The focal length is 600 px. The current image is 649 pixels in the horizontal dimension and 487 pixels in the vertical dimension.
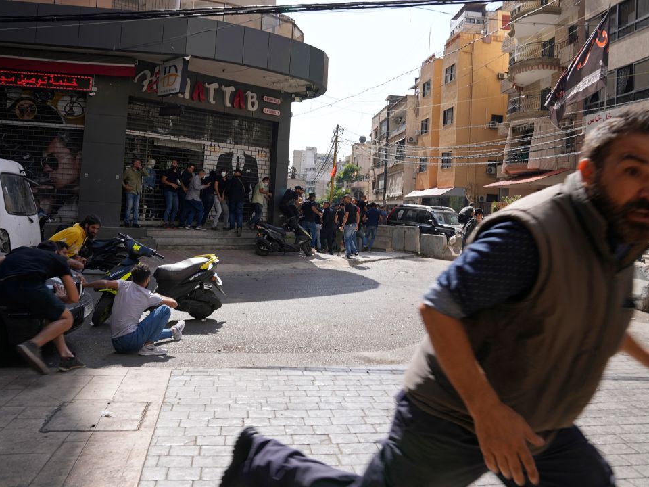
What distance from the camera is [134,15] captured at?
32.2 ft

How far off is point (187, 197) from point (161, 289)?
916cm

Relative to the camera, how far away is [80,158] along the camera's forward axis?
16.0m

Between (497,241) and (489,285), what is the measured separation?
0.12m

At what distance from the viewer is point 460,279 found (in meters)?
1.69

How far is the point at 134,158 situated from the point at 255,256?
4629mm

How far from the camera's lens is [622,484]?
325cm

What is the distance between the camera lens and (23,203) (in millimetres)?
10556

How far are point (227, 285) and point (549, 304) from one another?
1003cm

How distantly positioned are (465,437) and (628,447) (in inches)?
100

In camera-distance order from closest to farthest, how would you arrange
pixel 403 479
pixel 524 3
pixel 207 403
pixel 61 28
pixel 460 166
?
pixel 403 479
pixel 207 403
pixel 61 28
pixel 524 3
pixel 460 166

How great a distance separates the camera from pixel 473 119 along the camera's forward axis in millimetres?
41621

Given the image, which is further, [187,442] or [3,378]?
[3,378]

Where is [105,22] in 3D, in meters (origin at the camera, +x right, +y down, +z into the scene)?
(-5.45, -5.48, 14.93)

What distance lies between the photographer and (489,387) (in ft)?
5.59

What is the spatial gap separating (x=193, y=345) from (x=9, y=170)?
5.83 meters

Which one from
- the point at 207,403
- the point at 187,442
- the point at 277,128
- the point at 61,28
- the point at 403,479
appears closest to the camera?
the point at 403,479

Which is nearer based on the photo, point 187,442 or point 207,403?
point 187,442

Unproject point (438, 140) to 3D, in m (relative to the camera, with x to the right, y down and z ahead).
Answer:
(8.68, -7.86, 45.99)

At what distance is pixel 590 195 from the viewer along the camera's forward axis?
1.81 meters

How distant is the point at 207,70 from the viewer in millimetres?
17029

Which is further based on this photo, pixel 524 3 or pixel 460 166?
pixel 460 166

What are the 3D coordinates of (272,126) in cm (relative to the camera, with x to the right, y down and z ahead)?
(-171, -384, 1971)
